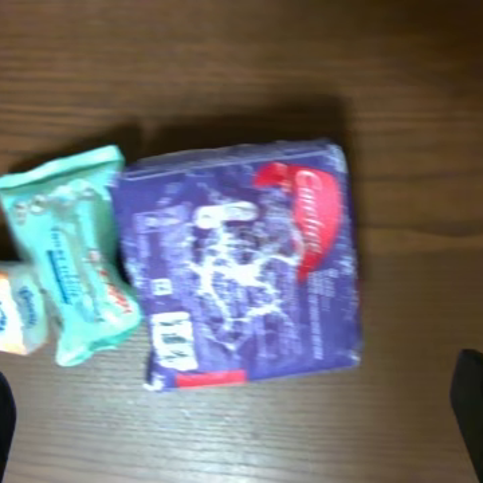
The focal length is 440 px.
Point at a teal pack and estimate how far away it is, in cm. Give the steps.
Location: (54, 196)
Endpoints: (54, 160), (119, 342)
Size in pixels = √((119 - 54)² + (342 - 160)²) = 193 px
Actual size ≈ 11.2 cm
Depth = focal length · actual size / size in pixels = 440 · 11.2 / 193 = 25.5 cm
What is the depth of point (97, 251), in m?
0.237
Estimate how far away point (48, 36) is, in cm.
26.6
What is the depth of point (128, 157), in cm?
27.5
